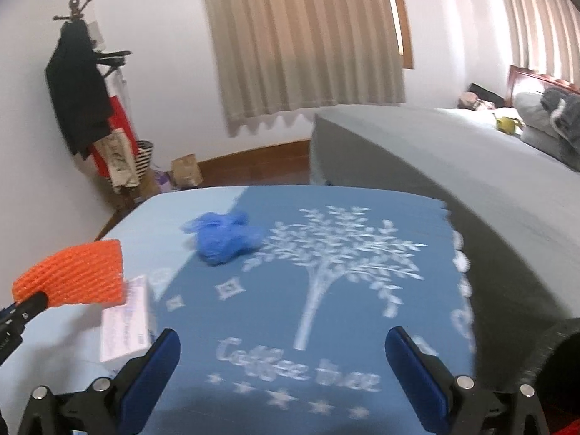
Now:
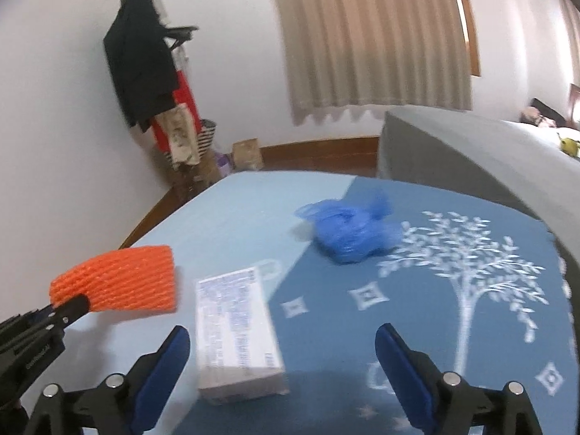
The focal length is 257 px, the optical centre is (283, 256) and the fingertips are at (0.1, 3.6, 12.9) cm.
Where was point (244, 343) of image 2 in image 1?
[128, 329]
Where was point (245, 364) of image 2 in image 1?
[127, 343]
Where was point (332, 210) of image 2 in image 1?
[205, 222]
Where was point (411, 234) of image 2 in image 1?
[282, 231]
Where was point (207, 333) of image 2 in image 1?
[109, 324]
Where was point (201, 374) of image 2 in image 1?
[103, 353]
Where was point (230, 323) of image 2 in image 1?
[123, 316]
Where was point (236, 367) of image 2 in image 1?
[122, 346]
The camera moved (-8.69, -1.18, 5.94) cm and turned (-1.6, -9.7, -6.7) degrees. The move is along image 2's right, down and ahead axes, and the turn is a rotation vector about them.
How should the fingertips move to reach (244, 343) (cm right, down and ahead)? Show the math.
Same point in image 1: (128, 329)
Lens distortion: too large to triangulate
Estimated depth: about 16.0 cm
Right of the camera: about -2.5 cm
Down from the camera: about 5.7 cm
Offset = (right, down, depth) - fingertips = (-2.5, 5.7, 16.0) - (0.1, 3.6, 12.9) = (-2.6, 2.1, 3.1) cm
If I closed now, would that point be between the fingertips? no
